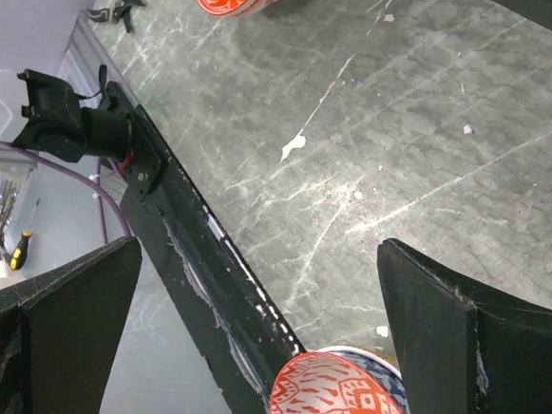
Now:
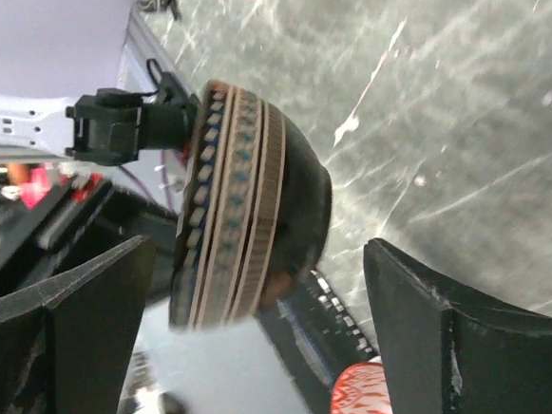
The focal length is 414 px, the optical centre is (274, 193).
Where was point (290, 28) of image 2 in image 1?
[246, 51]
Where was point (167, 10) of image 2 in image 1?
[119, 22]
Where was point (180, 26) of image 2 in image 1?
[131, 38]
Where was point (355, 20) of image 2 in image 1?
[308, 50]
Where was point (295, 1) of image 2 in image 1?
[253, 28]
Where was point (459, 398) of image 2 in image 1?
on the gripper
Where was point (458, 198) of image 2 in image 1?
[391, 211]
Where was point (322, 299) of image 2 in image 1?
[259, 308]
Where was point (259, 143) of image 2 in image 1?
moved
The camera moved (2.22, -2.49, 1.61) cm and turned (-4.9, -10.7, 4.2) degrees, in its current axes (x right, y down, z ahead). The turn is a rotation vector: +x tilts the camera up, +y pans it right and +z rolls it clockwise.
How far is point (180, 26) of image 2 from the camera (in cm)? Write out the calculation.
Same point in image 1: (131, 38)
Lens distortion: small
Corrected for the turn = (131, 38) rotated by (4.9, 10.7, -4.2) degrees = (198, 13)
Parallax in x = 198 − 180 = 18 px
Pixels from centre = 198 − 274 = -76 px
Depth = (focal length × move right − pixels from centre × move ahead) ÷ parallax = (414 × 2.22 − (-76) × 1.61) ÷ 18 = (919.08 − (-122.36)) ÷ 18 = 1041.44 ÷ 18 = 57.9 cm
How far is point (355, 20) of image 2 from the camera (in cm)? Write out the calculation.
Same point in image 1: (308, 50)
Lens distortion: small
Corrected for the turn = (308, 50) rotated by (4.9, 10.7, -4.2) degrees = (378, -2)
Parallax in x = 378 − 355 = 23 px
Pixels from centre = 378 − 274 = 104 px
Depth = (focal length × move right − pixels from centre × move ahead) ÷ parallax = (414 × 2.22 − 104 × 1.61) ÷ 23 = (919.08 − 167.44) ÷ 23 = 751.64 ÷ 23 = 32.7 cm
